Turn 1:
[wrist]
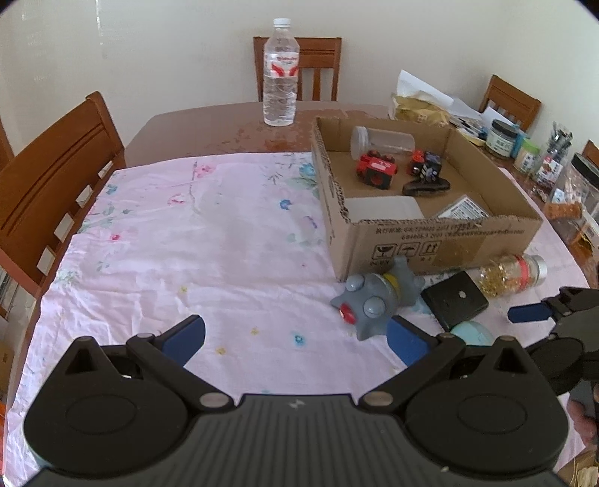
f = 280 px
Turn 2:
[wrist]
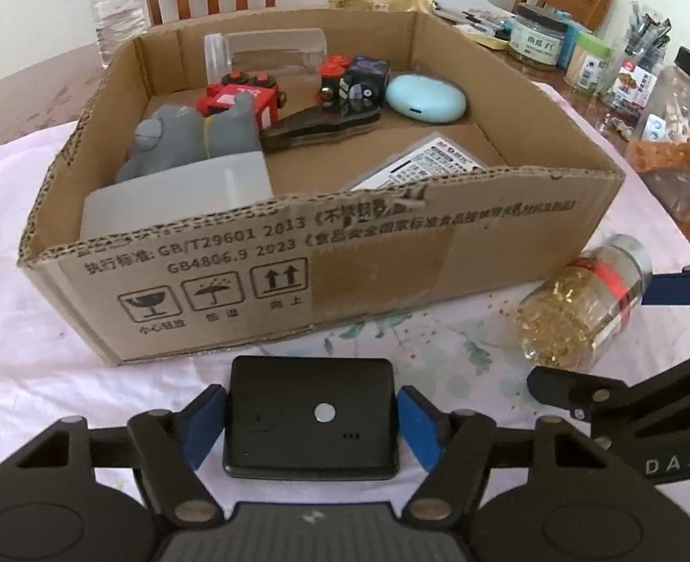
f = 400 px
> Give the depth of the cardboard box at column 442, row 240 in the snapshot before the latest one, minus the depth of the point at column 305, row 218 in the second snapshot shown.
11.1cm
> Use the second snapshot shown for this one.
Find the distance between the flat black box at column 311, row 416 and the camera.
14.2cm
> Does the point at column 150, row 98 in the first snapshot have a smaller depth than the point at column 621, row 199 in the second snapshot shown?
no
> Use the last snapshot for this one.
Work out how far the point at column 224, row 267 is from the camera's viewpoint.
12.6cm
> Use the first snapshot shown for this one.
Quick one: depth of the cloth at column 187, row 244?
28.9cm
